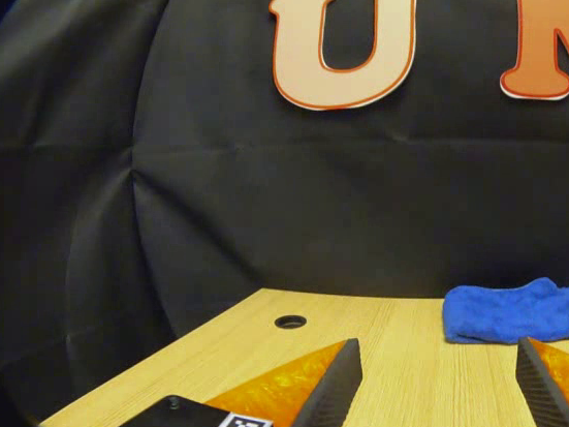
distance camera to the spot at pixel 362,388 = 33.7 cm
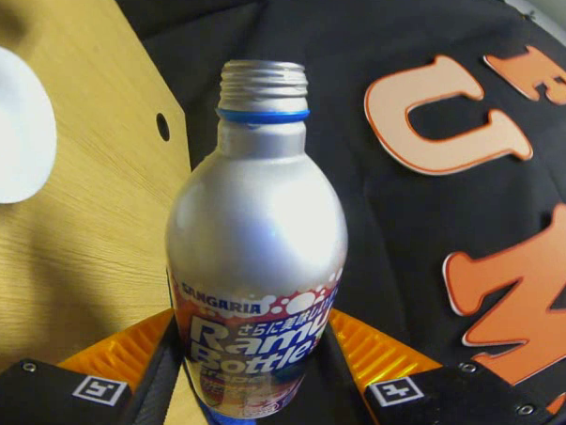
distance camera to the spot at pixel 194,298 = 8.6 cm
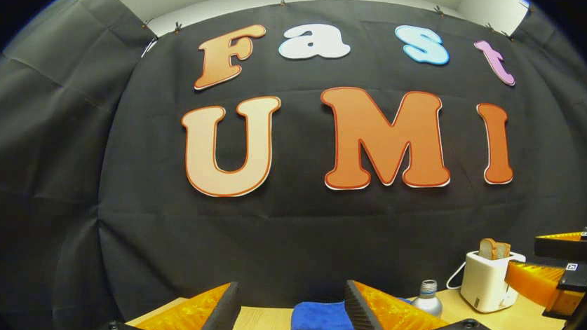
distance camera to the spot at pixel 252,57 = 67.5 cm
